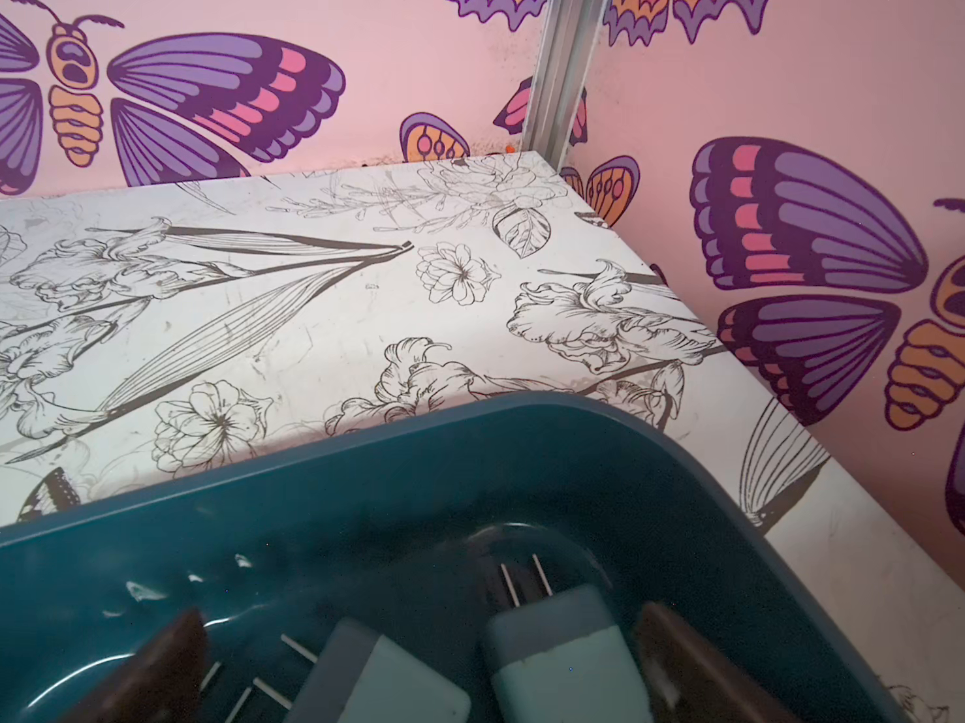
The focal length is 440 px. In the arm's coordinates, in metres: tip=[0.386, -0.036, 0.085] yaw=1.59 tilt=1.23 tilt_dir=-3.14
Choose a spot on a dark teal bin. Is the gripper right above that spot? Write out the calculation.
Dark teal bin: at (369, 525)
Spot straight below the gripper: (420, 689)
Gap right in the picture ~ -0.019 m
Gap up in the picture ~ 0.048 m
Picture right, in the arm's axes = (cos(yaw), sin(yaw)) = (cos(1.59), sin(1.59)) = (-0.019, 1.000)
Picture up, in the arm's axes = (-sin(yaw), cos(yaw)) = (-1.000, -0.019)
Move = gap right * picture right + gap up * picture up = -0.019 * (-0.019, 1.000) + 0.048 * (-1.000, -0.019) = (-0.048, -0.020) m
Goal = tip + move = (0.386, -0.036) + (-0.048, -0.020) = (0.338, -0.056) m
Distance to move = sqrt((-0.048)**2 + (-0.020)**2) = 0.052 m
Lined up (within 0.02 m)? 0.052 >= 0.02, so no
